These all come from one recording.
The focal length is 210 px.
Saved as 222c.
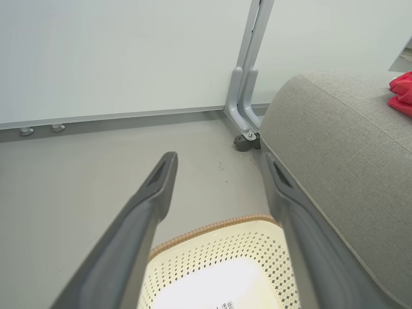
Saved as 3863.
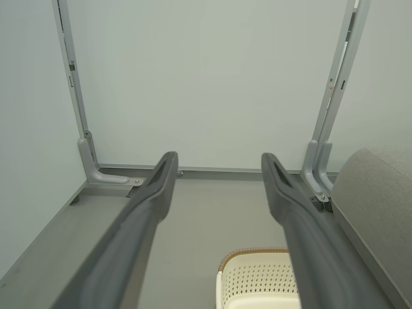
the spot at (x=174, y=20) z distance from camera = 69.5 centimetres.
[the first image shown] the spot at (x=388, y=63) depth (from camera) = 104.8 centimetres.
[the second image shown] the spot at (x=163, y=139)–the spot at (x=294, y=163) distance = 60.1 centimetres.
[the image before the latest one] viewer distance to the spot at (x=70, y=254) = 44.6 centimetres.
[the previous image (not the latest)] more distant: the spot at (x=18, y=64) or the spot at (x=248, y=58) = The spot at (x=248, y=58).
